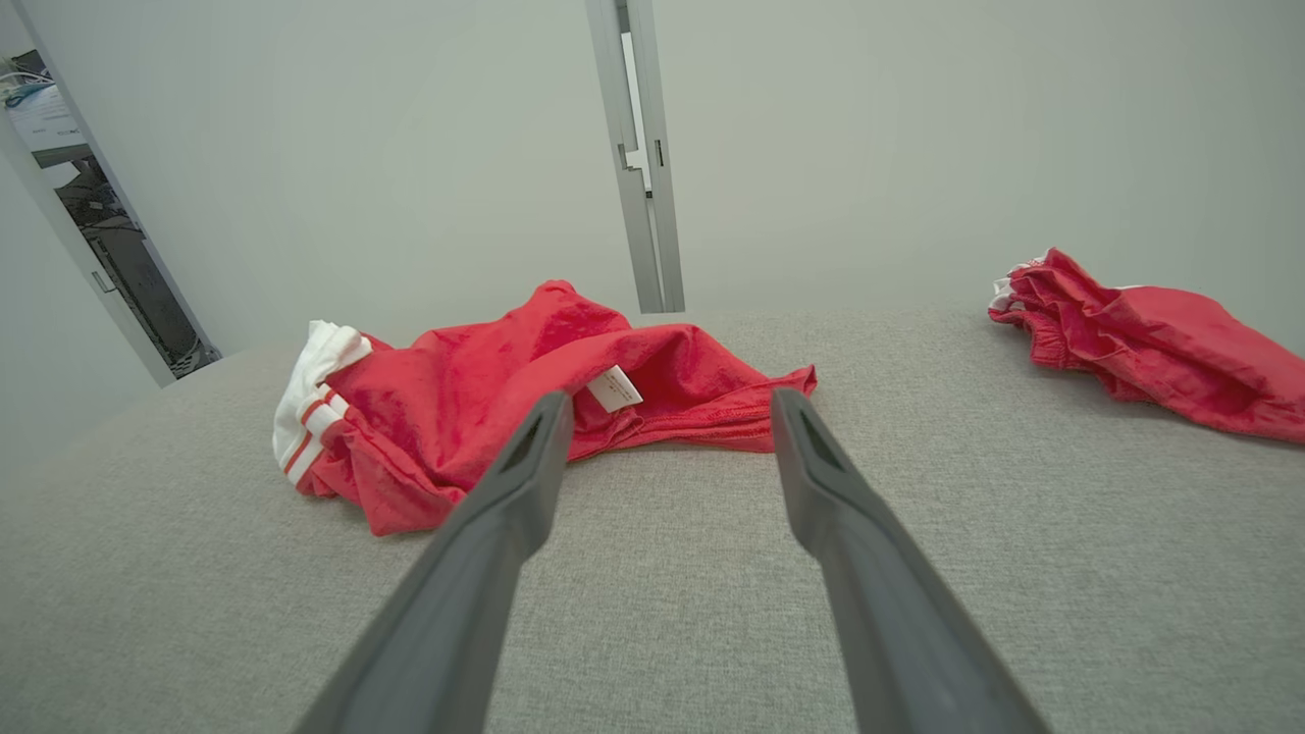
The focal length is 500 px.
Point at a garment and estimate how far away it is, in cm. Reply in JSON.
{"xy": [396, 416], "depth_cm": 26.9}
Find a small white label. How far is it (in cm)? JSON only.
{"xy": [614, 390], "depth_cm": 28.9}
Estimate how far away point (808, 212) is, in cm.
71.2
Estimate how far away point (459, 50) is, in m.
0.689
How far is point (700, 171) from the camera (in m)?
0.713
